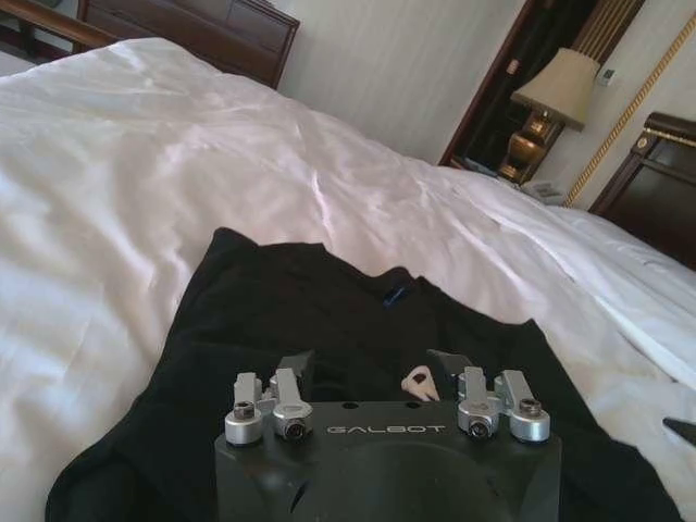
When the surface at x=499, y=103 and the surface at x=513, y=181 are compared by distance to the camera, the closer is the surface at x=513, y=181.
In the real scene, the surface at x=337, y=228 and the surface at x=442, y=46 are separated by 10.6 feet, point to point.
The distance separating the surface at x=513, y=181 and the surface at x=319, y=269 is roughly 7.6 feet.
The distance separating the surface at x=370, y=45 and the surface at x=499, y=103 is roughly 3.7 feet.
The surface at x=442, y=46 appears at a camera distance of 10.7 feet.
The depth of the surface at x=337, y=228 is 1.9 feet.
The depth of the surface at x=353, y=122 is 11.2 feet.
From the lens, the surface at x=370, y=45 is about 10.4 feet away.
